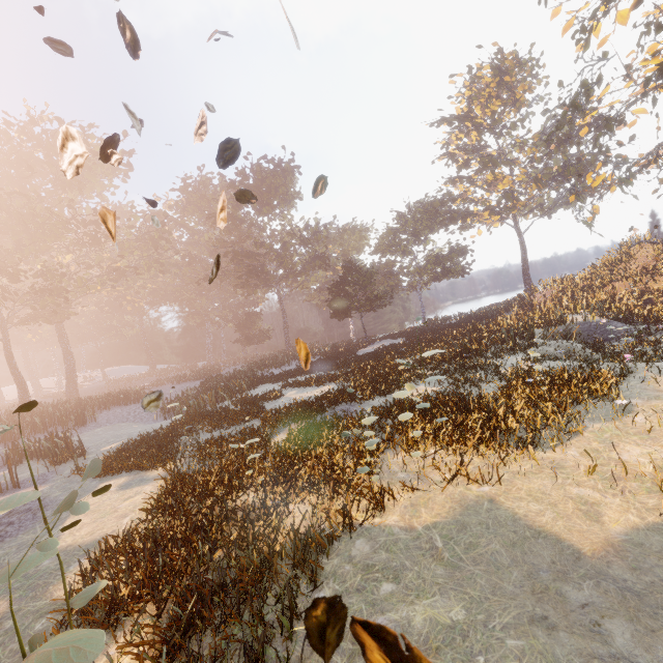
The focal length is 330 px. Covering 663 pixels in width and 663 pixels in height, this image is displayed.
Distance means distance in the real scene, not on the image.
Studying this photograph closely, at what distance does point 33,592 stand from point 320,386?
520 inches

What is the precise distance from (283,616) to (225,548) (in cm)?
217

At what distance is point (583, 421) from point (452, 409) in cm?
298

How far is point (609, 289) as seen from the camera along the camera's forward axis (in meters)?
25.4

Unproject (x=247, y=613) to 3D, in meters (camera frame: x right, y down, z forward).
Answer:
(-1.05, 3.52, 4.13)

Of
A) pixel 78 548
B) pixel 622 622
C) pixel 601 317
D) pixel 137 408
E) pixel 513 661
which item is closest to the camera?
pixel 513 661

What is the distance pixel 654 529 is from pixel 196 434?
1314 cm

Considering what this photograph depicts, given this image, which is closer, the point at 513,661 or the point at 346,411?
the point at 513,661

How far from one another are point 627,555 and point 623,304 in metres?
25.0

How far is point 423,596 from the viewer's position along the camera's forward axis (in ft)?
12.8

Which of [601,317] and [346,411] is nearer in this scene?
[346,411]

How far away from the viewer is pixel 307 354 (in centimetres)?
295

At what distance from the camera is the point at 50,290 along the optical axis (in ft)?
99.5

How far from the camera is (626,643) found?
317cm

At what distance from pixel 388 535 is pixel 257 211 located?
144 feet

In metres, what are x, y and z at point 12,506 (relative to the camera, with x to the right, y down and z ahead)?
(-2.86, 1.57, 2.98)

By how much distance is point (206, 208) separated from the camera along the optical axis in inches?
2345

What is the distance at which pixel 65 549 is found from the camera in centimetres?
671

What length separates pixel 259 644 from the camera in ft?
10.7

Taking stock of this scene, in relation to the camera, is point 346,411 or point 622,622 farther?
point 346,411

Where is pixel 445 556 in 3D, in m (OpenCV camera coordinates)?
(1.53, 3.01, 4.43)

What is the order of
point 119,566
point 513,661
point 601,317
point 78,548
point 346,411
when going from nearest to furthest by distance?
1. point 513,661
2. point 119,566
3. point 78,548
4. point 346,411
5. point 601,317

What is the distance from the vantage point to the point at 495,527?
4.80 m
